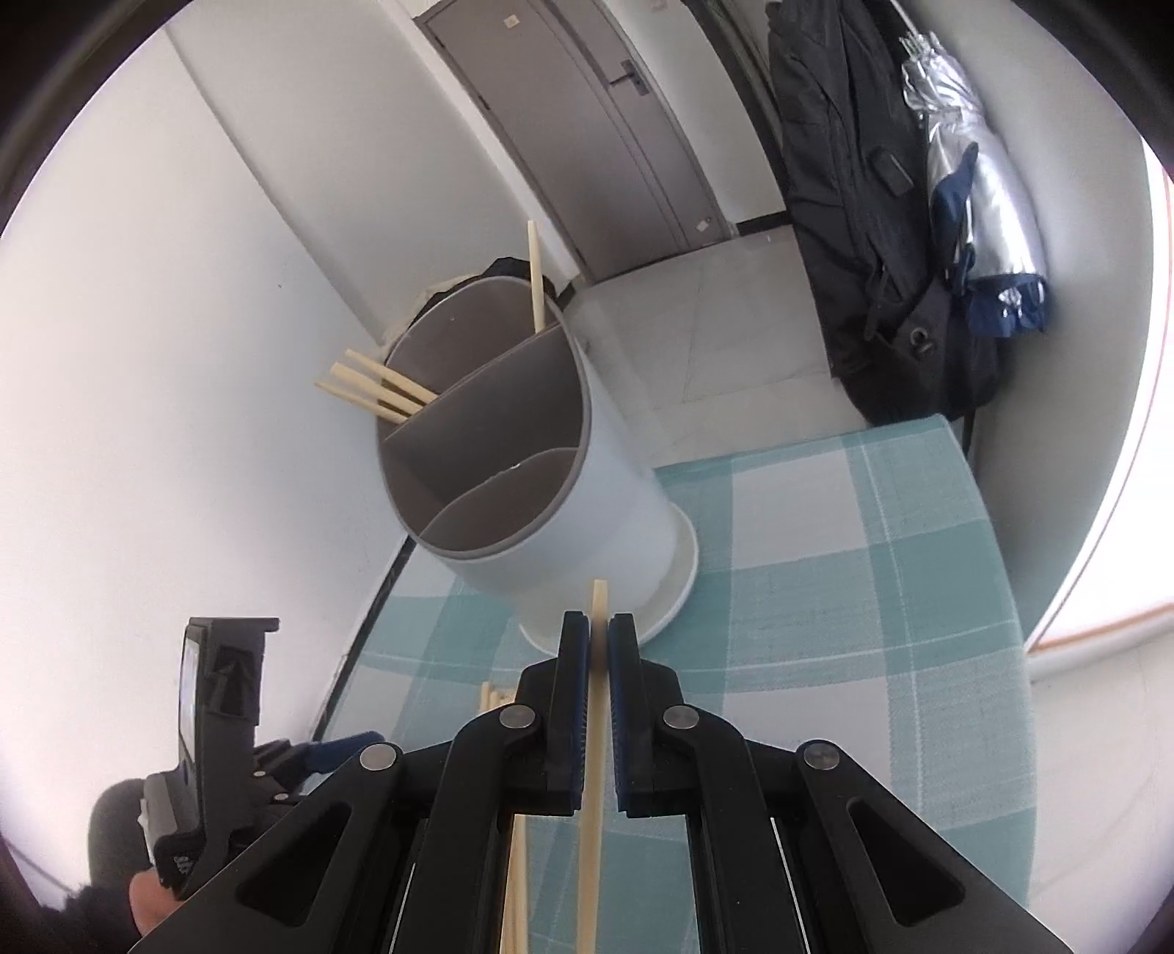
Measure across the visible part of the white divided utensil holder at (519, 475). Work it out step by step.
True size ≈ 9.9 cm
Edges: (422, 545), (623, 421)
Apparent size = sqrt((623 - 422)^2 + (545 - 421)^2) = 236 px
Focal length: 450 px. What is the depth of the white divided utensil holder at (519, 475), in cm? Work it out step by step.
Depth = focal length * true size / apparent size = 450 * 9.9 / 236 = 18.9 cm
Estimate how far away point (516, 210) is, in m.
1.933
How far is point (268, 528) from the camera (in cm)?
83.2
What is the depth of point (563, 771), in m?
0.067
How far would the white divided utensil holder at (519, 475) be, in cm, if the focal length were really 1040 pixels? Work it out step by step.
Depth = focal length * true size / apparent size = 1040 * 9.9 / 236 = 43.6 cm
